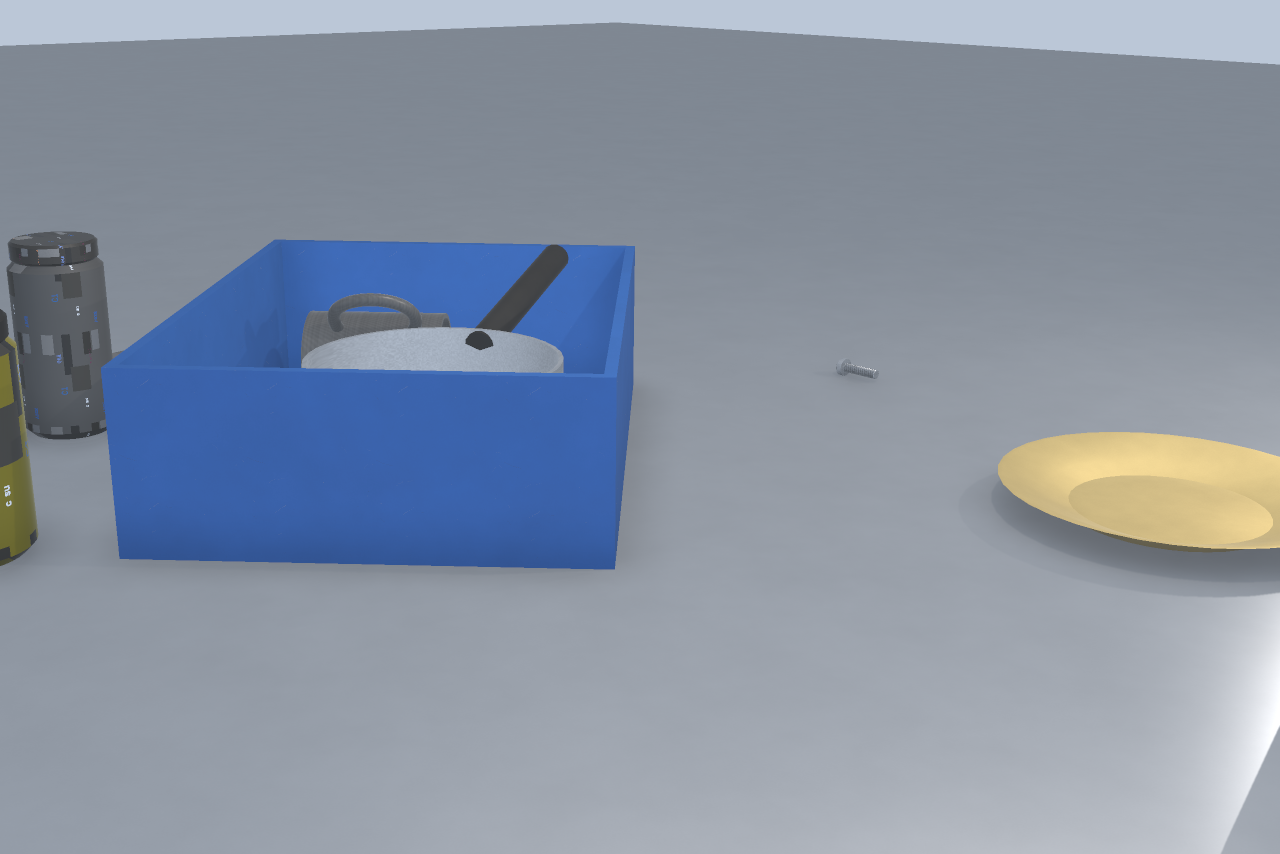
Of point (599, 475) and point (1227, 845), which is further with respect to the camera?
point (599, 475)

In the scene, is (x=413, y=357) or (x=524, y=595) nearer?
(x=524, y=595)

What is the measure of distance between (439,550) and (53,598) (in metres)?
0.22

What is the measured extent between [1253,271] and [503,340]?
109.8cm

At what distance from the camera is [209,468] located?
0.90 m

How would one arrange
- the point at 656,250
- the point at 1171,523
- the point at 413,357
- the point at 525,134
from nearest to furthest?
the point at 1171,523 < the point at 413,357 < the point at 656,250 < the point at 525,134

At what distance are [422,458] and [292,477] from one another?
7.9 cm

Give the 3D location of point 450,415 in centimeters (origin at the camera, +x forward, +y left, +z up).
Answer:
(88.6, 11.1, 0.7)

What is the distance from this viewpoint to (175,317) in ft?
3.28

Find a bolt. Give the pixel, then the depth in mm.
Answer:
(854, 369), 1318 mm

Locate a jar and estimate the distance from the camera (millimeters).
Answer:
(60, 331), 1105 millimeters

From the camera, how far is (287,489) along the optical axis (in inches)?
35.53

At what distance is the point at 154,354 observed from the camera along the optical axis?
952 millimetres

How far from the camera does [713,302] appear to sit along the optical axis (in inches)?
62.81

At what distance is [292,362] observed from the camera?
128.7 cm

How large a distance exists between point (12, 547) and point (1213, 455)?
0.81m

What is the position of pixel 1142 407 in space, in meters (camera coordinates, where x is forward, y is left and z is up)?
(1.251, -0.414, 0.016)

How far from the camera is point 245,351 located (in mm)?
1156

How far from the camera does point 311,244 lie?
4.121 feet
